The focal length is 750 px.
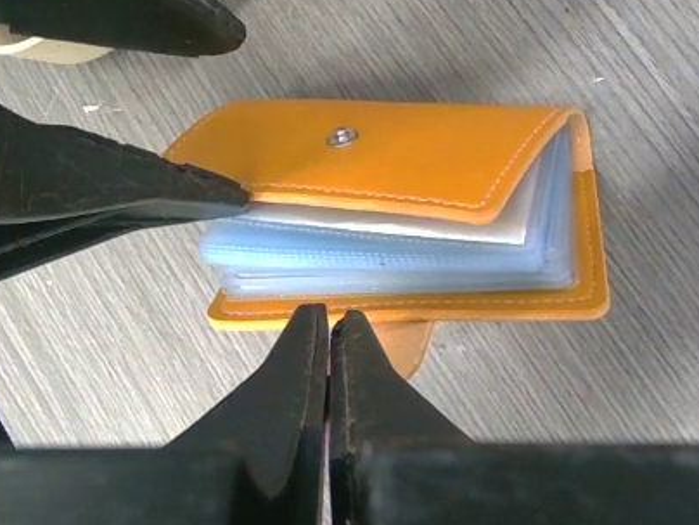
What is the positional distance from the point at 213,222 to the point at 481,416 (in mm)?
109

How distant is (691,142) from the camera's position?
0.214 meters

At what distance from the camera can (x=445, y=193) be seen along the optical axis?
172 mm

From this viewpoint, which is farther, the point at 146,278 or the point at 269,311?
the point at 146,278

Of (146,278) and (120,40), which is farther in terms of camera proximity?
(146,278)

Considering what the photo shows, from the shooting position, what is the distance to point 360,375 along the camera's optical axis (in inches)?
4.13

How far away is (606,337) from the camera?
22.8 cm

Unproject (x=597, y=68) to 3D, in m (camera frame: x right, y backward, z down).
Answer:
(0.074, -0.220, -0.058)

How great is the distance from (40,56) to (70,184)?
14.2 cm

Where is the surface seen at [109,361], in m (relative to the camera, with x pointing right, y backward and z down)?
(-0.093, -0.292, 0.038)

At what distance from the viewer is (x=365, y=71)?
0.803 feet

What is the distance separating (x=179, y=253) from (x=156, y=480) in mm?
249

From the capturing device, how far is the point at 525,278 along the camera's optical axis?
177 mm

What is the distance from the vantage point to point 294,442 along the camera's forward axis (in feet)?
0.268

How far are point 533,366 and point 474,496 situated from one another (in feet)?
0.691

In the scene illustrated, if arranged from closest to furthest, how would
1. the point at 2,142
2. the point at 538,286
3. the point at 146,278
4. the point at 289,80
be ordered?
the point at 2,142
the point at 538,286
the point at 289,80
the point at 146,278

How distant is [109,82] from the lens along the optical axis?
0.918ft

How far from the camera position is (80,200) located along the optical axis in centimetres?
13.8

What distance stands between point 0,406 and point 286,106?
7.62 inches

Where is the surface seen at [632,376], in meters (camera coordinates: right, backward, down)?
(0.085, -0.226, 0.034)

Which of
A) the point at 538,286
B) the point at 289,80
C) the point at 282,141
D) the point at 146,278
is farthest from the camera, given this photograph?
the point at 146,278

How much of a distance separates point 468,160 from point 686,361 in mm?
97

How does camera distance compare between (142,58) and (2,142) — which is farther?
(142,58)
